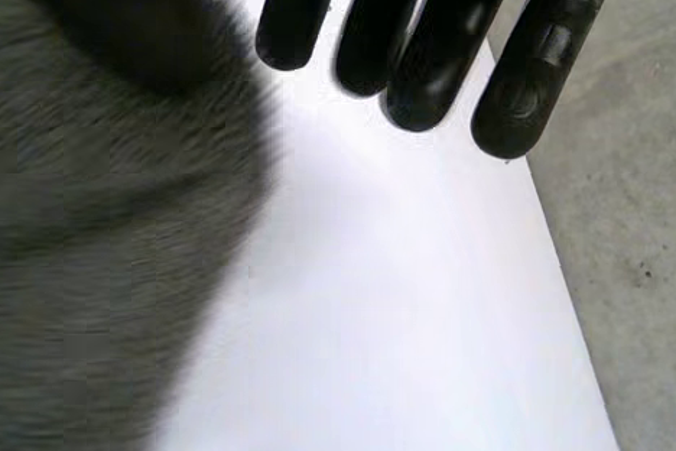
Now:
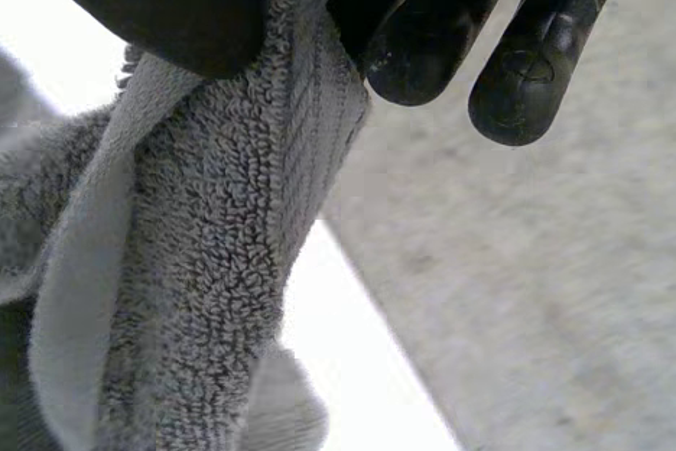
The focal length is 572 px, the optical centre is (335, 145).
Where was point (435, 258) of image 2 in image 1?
[661, 277]
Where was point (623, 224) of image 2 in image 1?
out of view
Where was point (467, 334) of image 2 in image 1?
out of view
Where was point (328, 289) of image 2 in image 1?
[531, 276]
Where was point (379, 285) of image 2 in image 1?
[583, 282]
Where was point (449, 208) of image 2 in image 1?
out of view
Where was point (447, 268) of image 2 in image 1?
[674, 292]
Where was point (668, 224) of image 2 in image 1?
out of view
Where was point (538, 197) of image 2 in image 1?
out of view
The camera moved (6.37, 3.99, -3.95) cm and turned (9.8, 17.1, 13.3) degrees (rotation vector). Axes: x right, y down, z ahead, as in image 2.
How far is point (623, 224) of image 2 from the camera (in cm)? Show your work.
In image 1: out of view, so can't triangulate
Depth by eye ~ 53.4 cm
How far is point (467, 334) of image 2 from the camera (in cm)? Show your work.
In image 1: out of view, so can't triangulate
Depth by eye ~ 58.9 cm
